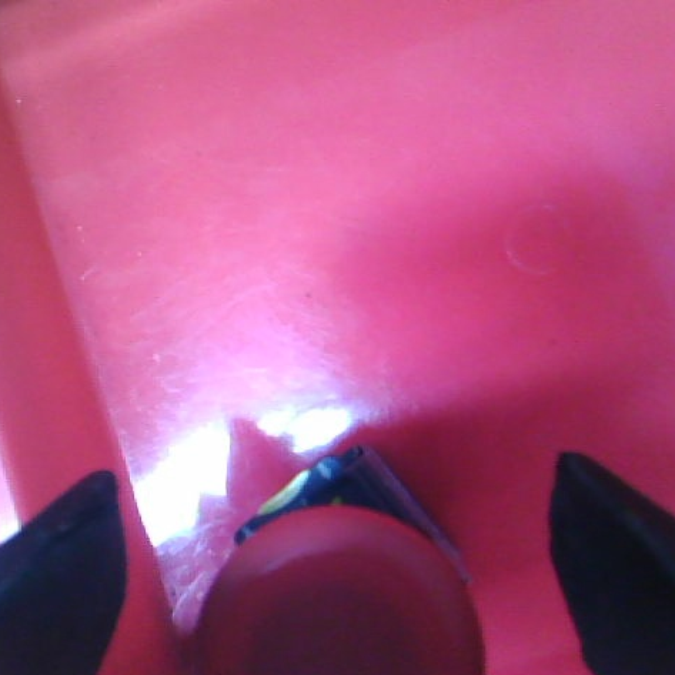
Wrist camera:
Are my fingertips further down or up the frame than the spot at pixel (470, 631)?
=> up
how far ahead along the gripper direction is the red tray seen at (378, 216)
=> approx. 0.071 m
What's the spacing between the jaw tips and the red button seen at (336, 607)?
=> approx. 0.031 m
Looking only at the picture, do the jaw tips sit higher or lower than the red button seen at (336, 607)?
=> higher
